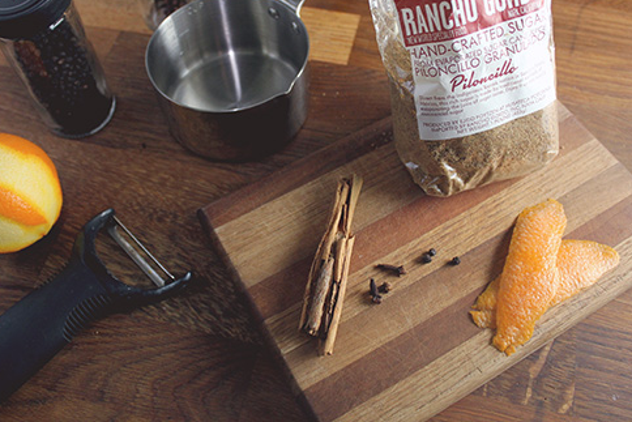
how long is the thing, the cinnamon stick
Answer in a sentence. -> Taking its longest dimension, the cinnamon stick measures about 3.5 in.
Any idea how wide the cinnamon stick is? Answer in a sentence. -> Measured across, the cinnamon stick comes to 0.7 in.
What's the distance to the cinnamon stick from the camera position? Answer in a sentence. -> The camera is separated from the cinnamon stick by 17.8 in.
